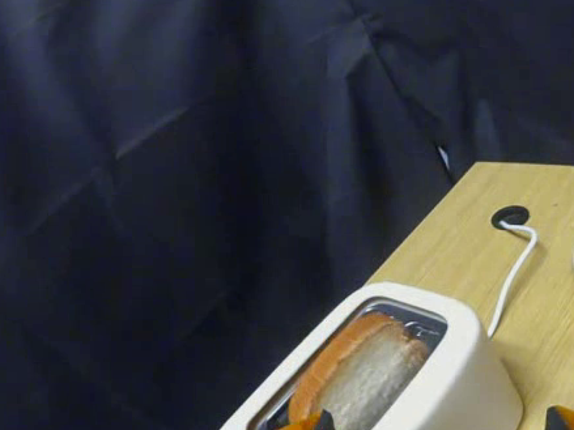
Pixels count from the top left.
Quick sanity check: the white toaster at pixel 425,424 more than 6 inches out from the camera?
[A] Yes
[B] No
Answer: A
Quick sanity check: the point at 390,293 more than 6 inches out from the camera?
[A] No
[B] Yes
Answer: B
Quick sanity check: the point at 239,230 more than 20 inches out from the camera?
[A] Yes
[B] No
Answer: A
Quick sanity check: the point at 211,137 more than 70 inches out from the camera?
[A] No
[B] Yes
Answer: A
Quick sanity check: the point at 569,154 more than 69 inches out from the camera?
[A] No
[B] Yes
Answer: A
